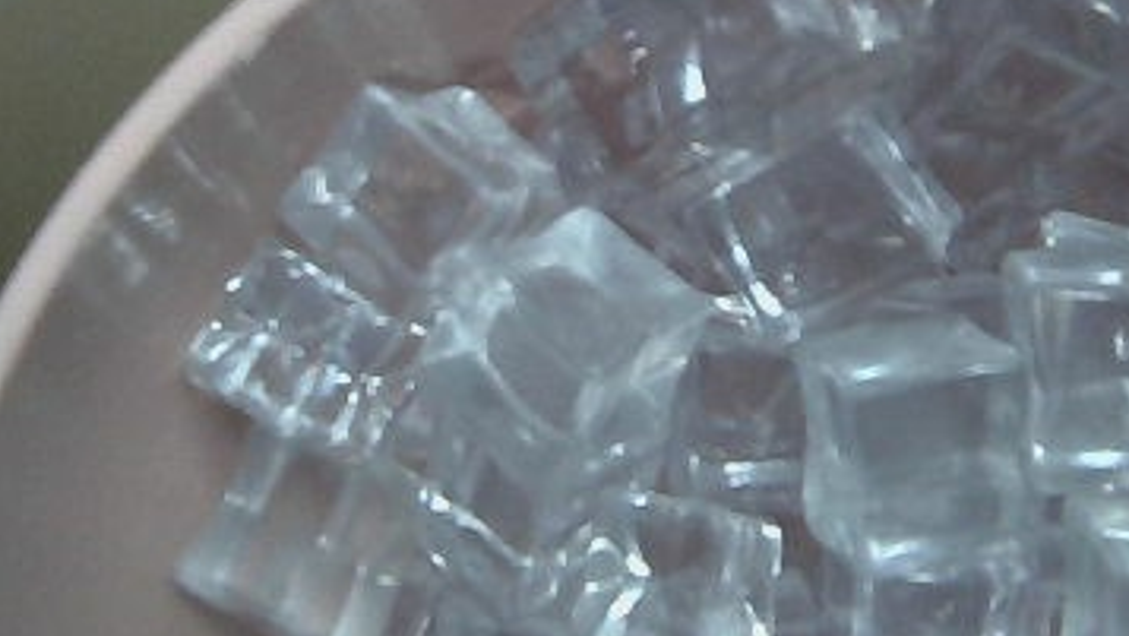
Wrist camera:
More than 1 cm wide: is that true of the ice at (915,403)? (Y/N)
Y
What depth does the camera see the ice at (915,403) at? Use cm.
16.3 cm
